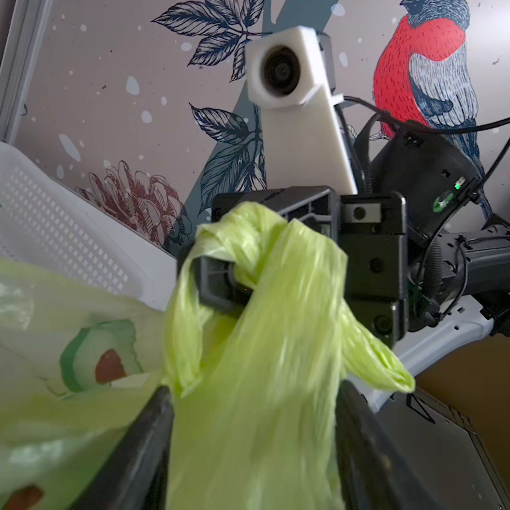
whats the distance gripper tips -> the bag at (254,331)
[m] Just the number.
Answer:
0.018
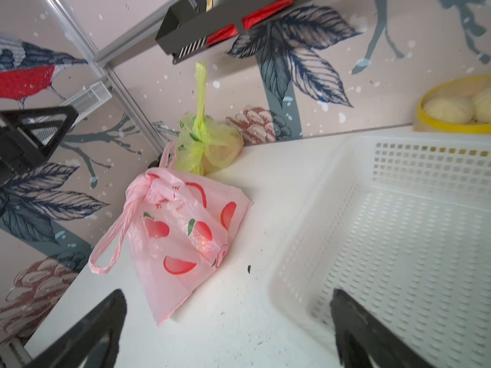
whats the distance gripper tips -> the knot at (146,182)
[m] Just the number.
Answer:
0.357
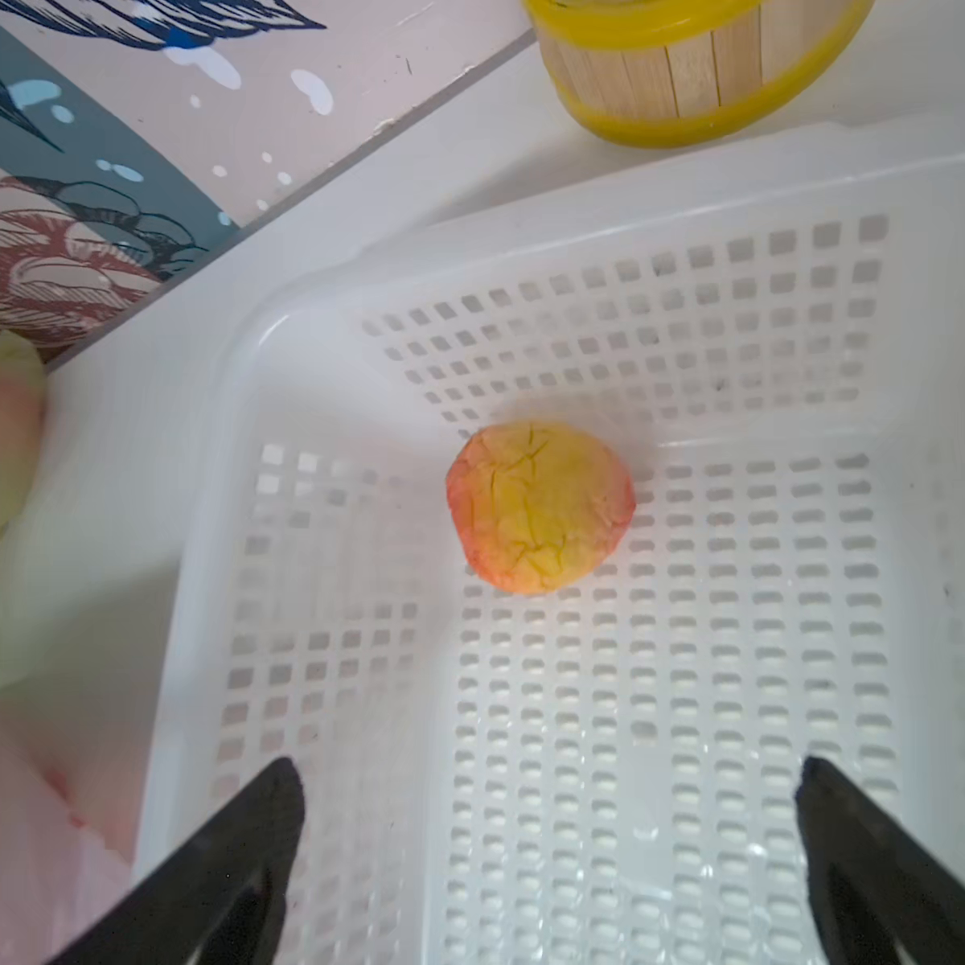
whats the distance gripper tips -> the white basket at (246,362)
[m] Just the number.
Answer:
0.171
